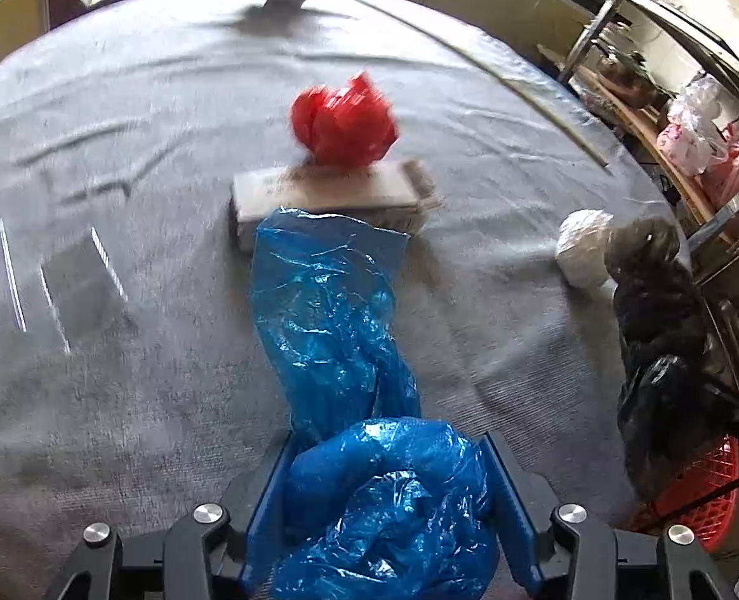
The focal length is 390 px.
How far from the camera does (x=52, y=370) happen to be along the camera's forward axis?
5.31 inches

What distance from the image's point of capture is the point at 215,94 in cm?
26.9

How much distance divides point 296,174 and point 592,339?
212 millimetres

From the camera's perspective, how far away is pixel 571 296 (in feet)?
0.80

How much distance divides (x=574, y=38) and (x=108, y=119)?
1.74m

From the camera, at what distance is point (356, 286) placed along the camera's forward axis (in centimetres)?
12.5

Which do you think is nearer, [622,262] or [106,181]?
[622,262]

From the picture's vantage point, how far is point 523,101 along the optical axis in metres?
0.42

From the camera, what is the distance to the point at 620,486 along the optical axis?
17.4 centimetres

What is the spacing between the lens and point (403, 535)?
0.08 metres

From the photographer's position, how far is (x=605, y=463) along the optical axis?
181mm

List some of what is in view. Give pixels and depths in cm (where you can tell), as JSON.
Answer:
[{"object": "red mesh basket", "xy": [698, 493]}, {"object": "crumpled blue plastic bag", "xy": [336, 316], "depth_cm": 12.0}, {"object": "long thin stick", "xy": [489, 70], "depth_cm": 44.5}, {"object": "red plastic bag", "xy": [343, 122], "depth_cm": 18.3}, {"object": "grey-clothed round table", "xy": [99, 157], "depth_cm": 20.8}, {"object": "flat cardboard box", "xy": [336, 192], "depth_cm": 21.0}]

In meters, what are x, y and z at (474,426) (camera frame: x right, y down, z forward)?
(0.050, 0.060, 0.174)

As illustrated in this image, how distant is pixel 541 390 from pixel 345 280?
0.14m

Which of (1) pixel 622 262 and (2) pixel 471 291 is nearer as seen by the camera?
(1) pixel 622 262

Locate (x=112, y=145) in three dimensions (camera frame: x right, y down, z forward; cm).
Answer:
(-18.0, -11.3, 21.6)

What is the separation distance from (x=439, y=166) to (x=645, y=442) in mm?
229

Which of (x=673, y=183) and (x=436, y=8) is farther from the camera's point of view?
(x=436, y=8)
